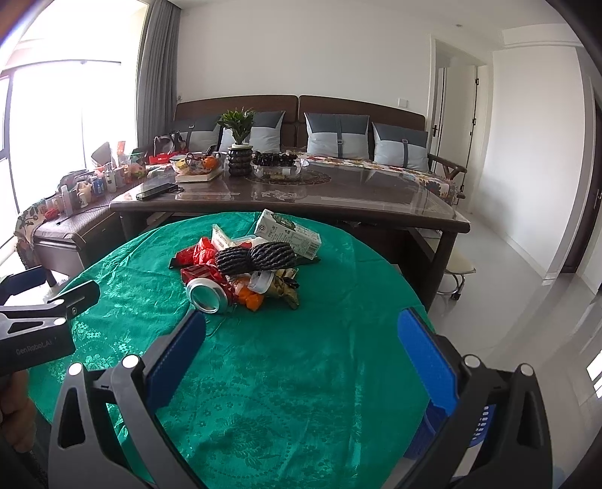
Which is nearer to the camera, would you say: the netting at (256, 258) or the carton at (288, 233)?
The netting.
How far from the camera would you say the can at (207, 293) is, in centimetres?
30.3 centimetres.
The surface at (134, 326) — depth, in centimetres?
26.9 centimetres.
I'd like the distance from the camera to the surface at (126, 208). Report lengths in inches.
25.7 inches.
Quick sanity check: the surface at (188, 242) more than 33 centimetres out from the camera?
Yes.
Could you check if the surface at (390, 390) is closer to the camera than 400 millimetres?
Yes.
